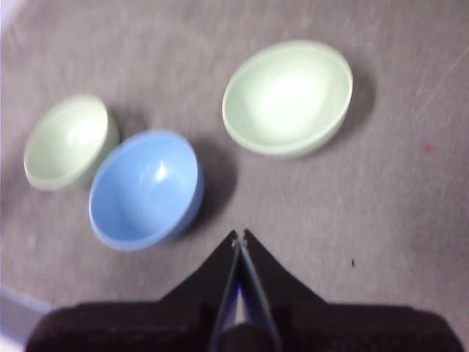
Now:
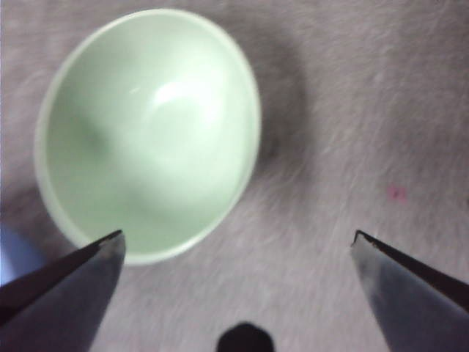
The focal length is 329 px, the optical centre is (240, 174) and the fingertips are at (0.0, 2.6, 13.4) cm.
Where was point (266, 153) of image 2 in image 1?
[346, 127]
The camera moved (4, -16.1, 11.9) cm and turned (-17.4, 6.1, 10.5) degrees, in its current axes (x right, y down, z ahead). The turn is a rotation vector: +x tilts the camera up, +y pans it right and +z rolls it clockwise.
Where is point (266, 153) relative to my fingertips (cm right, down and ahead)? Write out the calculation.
Match in image 1: (346, 127)
Lens distortion: small
Without the rotation = (346, 127) rotated by (17.4, -6.1, -10.5) degrees = (297, 3)
Disparity in y = 3 - 153 = -150 px
Pixels from centre = 3 - 174 = -171 px
Depth = (focal length * move down - pixels from centre * move ahead) / disparity = (329 * (-16.1) - (-171) * 11.9) / (-150) = (-5296.9 - (-2034.9)) / (-150) = -3262 / (-150) = 21.7 cm
Right of the camera = (x - centre x) * depth / focal length = (266 - 240) * 21.7 / 329 = 1.7 cm
Down from the camera = (y - centre y) * depth / focal length = (153 - 174) * 21.7 / 329 = -1.4 cm
Offset = (right, down, depth) - fingertips = (1.7, -1.4, 21.7) - (0.0, 2.6, 13.4) = (1.7, -4.0, 8.3) cm
Would closing now pinch that exact spot? no
